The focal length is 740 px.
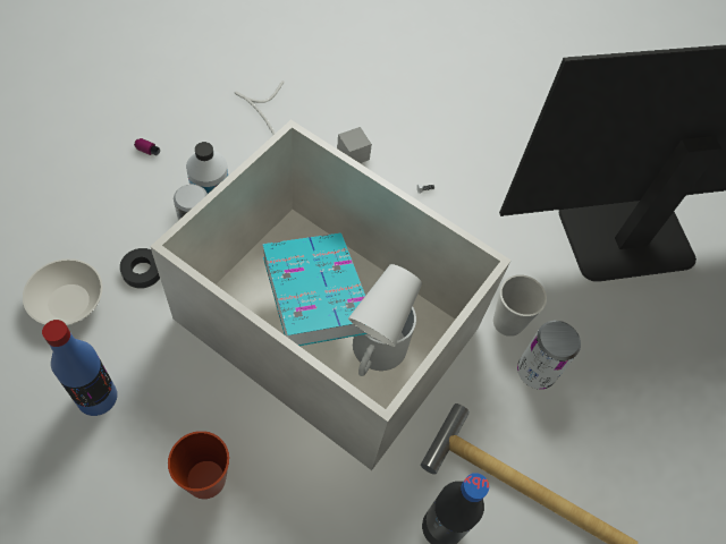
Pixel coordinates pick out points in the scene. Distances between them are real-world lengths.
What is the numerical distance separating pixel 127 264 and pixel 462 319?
1.882 ft

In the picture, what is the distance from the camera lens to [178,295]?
1085mm

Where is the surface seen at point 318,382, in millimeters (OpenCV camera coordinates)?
(-59, 145, 969)

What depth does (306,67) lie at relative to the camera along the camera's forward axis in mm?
1504

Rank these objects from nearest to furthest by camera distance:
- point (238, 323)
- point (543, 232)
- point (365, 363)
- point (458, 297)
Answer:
point (238, 323)
point (365, 363)
point (458, 297)
point (543, 232)

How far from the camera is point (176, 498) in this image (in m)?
1.056

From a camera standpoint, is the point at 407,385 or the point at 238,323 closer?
the point at 407,385

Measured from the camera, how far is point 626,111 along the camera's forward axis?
1.024m

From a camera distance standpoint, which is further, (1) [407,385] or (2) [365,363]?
(2) [365,363]

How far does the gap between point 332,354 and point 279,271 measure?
0.169 metres

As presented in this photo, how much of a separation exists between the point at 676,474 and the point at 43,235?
3.590 ft

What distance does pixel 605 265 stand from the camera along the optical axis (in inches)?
51.35

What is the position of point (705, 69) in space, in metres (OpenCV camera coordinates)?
(0.451, -0.267, 0.977)

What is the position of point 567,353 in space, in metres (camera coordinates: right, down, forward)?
(0.300, 0.119, 1.086)

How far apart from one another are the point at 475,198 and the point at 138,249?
60.5 cm

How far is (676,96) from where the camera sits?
101.6 cm

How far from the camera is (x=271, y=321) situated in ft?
3.955

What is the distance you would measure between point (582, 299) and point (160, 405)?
719 millimetres

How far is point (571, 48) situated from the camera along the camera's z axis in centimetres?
159.5

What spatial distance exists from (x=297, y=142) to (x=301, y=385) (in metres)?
0.383

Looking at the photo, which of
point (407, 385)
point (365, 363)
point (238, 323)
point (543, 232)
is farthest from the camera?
point (543, 232)

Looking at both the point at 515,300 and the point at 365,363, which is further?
the point at 515,300

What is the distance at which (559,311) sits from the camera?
1262 mm
